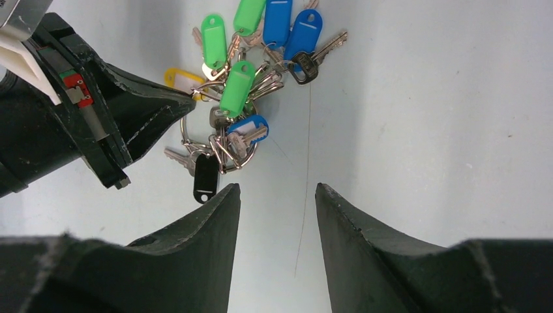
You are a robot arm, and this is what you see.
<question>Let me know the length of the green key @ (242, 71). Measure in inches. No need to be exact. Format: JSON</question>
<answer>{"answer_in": 2}</answer>
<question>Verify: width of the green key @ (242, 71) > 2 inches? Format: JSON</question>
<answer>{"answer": false}</answer>
